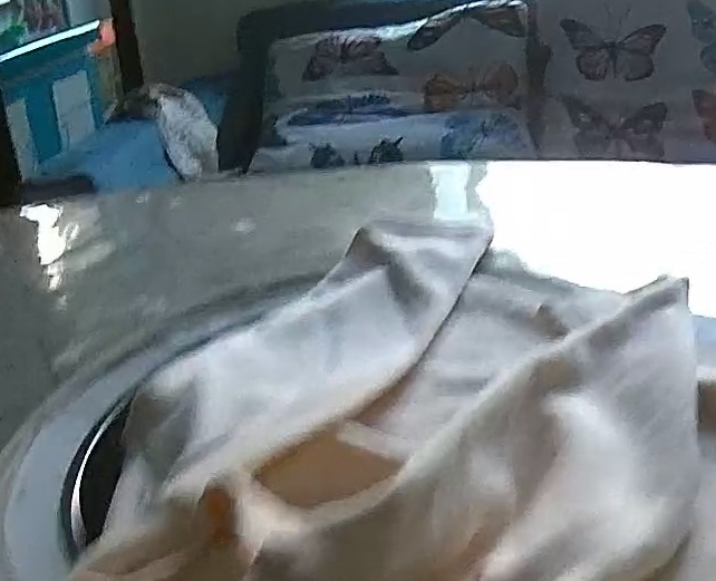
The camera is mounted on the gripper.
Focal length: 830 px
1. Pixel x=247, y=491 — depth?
Roughly 22.3 centimeters
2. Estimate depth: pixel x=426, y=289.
Roughly 41.2 centimeters
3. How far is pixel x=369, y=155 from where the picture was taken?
Roughly 172.3 centimeters
